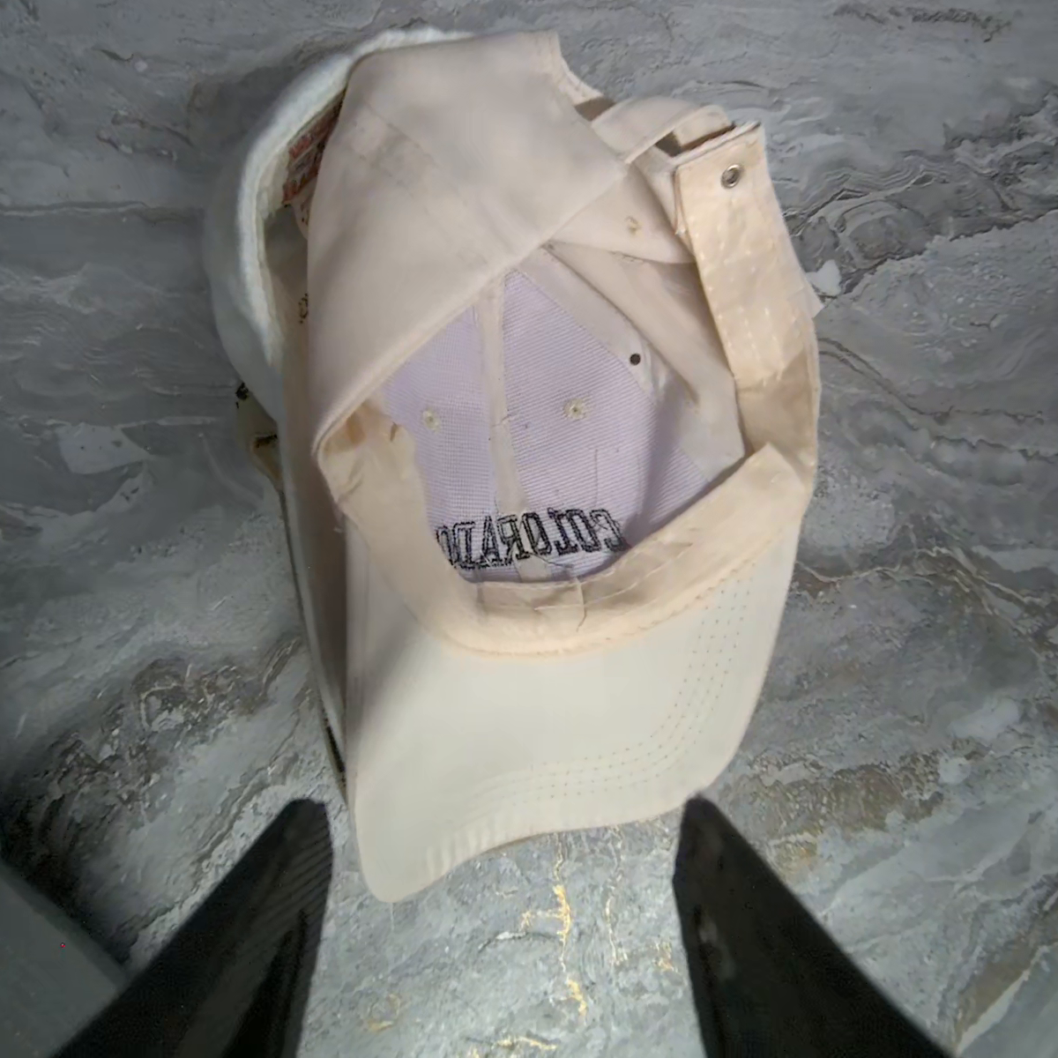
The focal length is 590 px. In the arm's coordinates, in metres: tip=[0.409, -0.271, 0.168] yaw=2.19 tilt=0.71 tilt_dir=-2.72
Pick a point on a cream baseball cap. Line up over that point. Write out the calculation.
Cream baseball cap: at (550, 478)
Where the gripper would land: (443, 719)
Offset right in the image ≈ 0.037 m
Offset up in the image ≈ 0.087 m
Image right, in the arm's axes = (cos(yaw), sin(yaw)) = (cos(2.19), sin(2.19)) = (-0.580, 0.814)
Image up, in the arm's axes = (-sin(yaw), cos(yaw)) = (-0.814, -0.580)
Move = offset right * image right + offset up * image up = 0.037 * (-0.580, 0.814) + 0.087 * (-0.814, -0.580) = (-0.092, -0.020) m
Goal = tip + move = (0.409, -0.271) + (-0.092, -0.020) = (0.317, -0.291) m
Length of the move = sqrt((-0.092)^2 + (-0.020)^2) = 0.094 m
Lined up before moving (within 0.02 m)? 0.094 >= 0.02, so no
